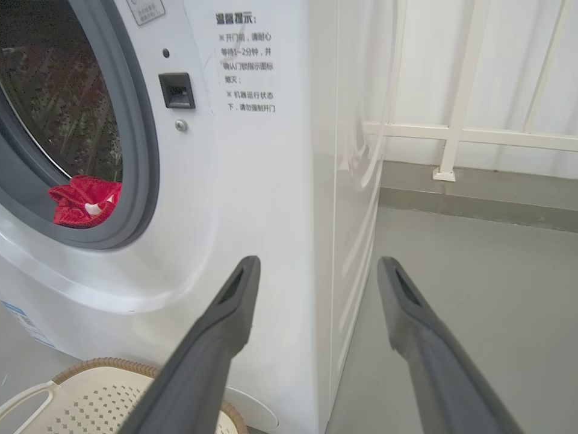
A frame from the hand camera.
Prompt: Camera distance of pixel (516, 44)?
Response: about 88.9 centimeters

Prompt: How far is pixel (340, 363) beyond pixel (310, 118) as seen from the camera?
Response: about 27.8 centimeters

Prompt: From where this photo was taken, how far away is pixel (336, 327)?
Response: about 34.2 centimeters

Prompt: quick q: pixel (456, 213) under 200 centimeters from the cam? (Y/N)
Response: Y

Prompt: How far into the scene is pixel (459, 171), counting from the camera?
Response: about 110.3 centimeters

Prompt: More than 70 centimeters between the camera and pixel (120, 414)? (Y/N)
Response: N

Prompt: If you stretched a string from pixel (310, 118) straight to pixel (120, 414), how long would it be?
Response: about 51.4 centimeters

